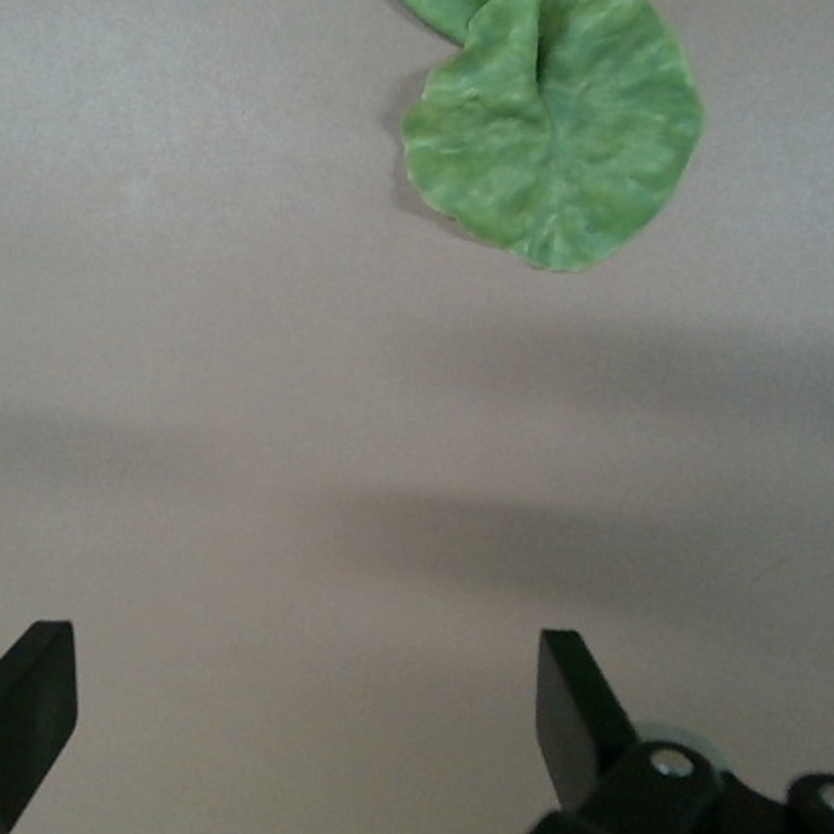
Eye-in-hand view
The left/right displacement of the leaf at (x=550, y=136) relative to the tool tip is 8.4 cm to the right.
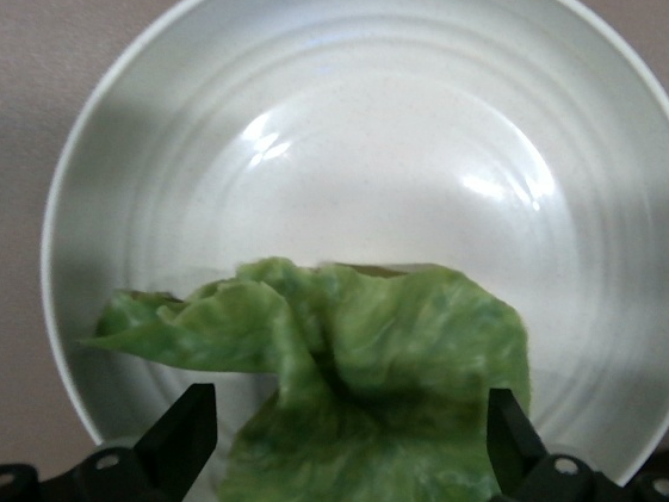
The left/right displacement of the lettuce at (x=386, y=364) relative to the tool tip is 1.2 cm to the right.
